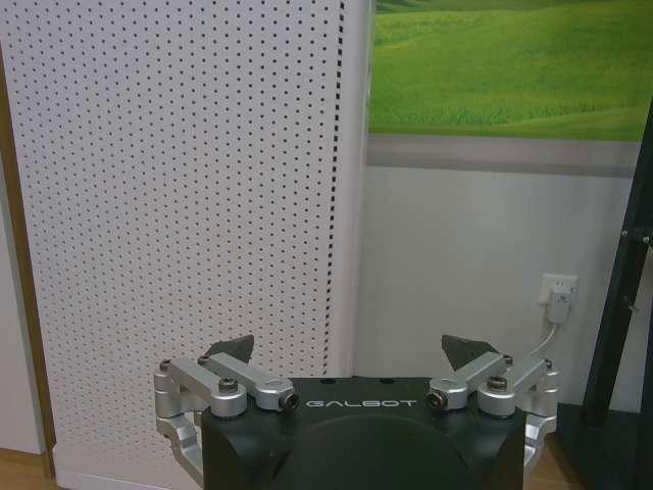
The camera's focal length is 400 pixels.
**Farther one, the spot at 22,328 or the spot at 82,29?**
The spot at 22,328

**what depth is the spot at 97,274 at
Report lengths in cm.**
66.6 cm

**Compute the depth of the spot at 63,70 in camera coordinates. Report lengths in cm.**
59.0 cm

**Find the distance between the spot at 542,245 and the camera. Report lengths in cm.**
104.0 cm

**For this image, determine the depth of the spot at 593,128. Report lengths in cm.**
95.3 cm

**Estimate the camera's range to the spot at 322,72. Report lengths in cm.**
53.1 cm

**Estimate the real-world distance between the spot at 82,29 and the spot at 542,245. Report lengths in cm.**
106.8 cm

